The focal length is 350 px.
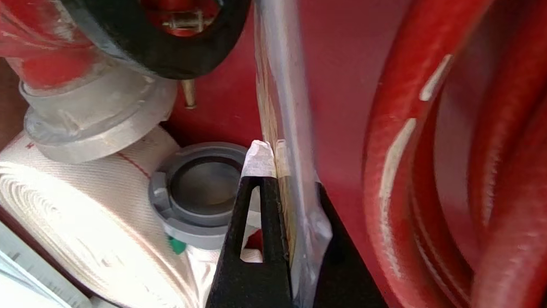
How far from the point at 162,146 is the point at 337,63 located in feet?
0.589

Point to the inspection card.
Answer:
[286, 112]

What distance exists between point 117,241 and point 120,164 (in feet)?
0.236

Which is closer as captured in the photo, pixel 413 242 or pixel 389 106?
pixel 389 106

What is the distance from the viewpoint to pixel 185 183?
0.297 m

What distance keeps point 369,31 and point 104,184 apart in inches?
9.14

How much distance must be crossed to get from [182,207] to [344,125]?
0.144 metres

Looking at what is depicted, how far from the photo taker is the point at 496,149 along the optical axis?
13.1 cm

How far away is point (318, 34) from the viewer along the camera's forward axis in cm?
23.8

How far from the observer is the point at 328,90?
0.264 metres

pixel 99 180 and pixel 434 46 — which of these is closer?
pixel 434 46

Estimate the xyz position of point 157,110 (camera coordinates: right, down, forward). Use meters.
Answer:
(-0.075, -0.028, 0.225)

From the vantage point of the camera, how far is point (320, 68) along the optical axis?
0.836 ft

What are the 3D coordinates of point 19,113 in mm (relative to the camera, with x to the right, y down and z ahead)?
(-278, -45, 365)

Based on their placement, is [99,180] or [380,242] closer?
[380,242]

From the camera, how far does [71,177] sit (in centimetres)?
27.2

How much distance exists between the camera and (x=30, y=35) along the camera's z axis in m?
0.164

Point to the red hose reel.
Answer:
(425,152)

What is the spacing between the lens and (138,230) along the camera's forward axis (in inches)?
11.29
